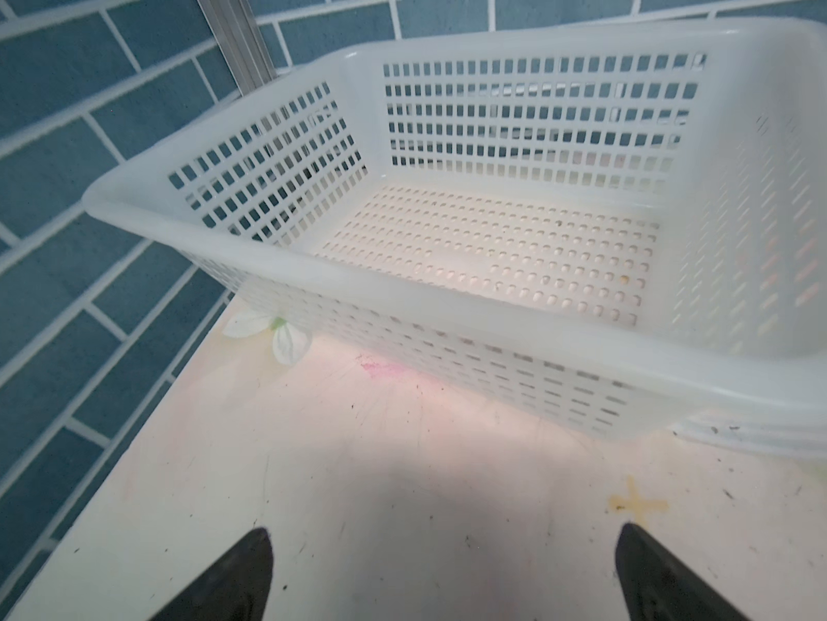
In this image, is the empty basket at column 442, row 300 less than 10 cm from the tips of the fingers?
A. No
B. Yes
B

